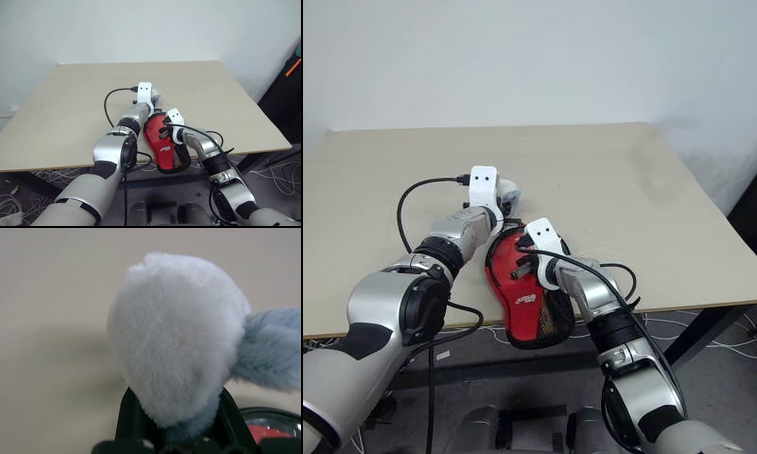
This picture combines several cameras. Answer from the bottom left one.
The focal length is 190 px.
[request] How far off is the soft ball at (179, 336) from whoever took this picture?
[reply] 60 millimetres
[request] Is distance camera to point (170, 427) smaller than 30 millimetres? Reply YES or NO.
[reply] NO
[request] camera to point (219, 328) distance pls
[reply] 60 millimetres
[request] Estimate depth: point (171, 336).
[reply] 61 millimetres
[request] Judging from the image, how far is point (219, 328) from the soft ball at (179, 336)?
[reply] 13 millimetres
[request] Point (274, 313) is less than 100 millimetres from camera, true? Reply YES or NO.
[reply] YES
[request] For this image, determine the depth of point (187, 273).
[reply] 67 millimetres
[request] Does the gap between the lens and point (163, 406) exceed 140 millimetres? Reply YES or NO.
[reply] NO
